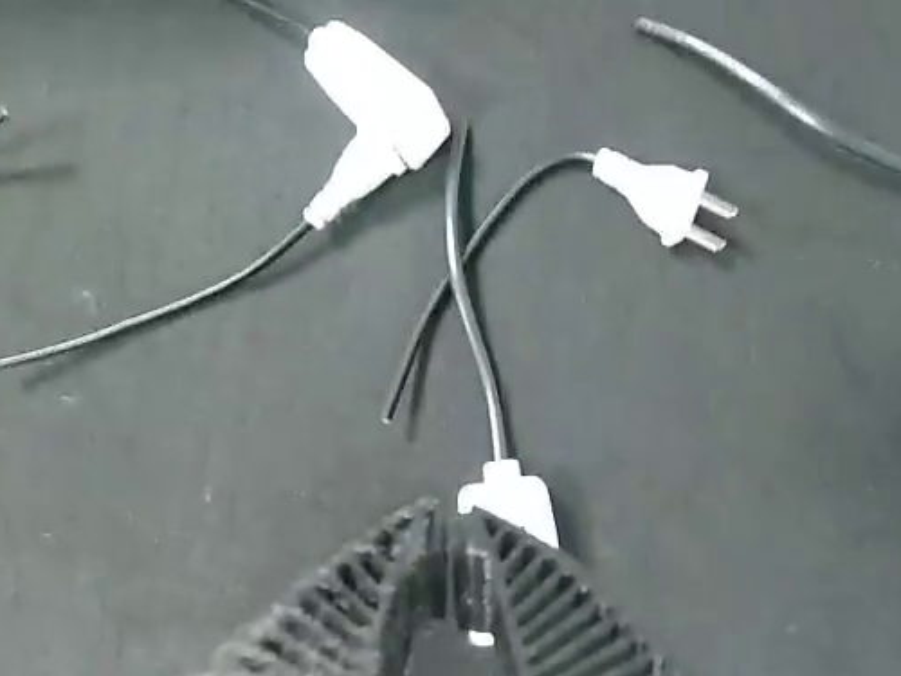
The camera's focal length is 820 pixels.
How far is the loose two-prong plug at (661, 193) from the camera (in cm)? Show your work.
Actual size ≈ 2.2 cm
Opposite edges: (653, 231), (668, 164)
Apparent size = √((668 - 653)² + (231 - 164)²) = 69 px
Distance from the camera = focal length · actual size / apparent size = 820 · 2.2 / 69 = 26.1 cm
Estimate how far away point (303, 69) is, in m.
0.32
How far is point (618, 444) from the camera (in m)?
0.27
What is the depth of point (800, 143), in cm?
28.4
